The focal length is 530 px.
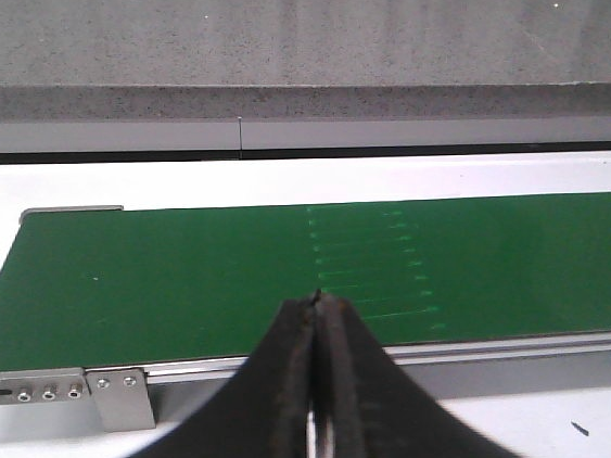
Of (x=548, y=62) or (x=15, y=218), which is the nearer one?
(x=15, y=218)

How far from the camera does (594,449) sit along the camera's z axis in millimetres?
375

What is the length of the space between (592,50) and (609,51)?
0.02m

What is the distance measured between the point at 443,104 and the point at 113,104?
1.164 ft

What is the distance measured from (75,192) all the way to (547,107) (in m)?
0.53

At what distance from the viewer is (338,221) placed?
1.443 ft

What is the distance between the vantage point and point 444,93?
580mm

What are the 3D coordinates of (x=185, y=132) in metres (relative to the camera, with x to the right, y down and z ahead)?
(-0.134, -0.107, 0.593)

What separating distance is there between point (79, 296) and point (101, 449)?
0.10m

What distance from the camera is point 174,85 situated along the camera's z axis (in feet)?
1.79

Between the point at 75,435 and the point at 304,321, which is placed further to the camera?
the point at 75,435

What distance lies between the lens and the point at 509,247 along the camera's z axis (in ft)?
1.39

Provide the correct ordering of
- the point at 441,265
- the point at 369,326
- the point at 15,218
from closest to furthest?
1. the point at 369,326
2. the point at 441,265
3. the point at 15,218

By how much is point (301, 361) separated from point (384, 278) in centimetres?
31.3

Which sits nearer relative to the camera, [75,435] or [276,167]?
[75,435]

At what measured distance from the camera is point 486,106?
0.60 metres

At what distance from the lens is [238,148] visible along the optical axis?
2.020ft

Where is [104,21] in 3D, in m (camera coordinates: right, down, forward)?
(-0.246, -0.255, 0.655)

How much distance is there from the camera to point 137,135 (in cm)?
59.0

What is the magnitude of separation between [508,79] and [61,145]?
501 mm

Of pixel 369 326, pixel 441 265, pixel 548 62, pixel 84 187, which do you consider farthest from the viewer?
pixel 548 62

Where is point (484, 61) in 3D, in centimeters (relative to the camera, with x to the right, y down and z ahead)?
(21.1, -19.8, 62.1)

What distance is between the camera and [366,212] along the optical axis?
1.477 ft
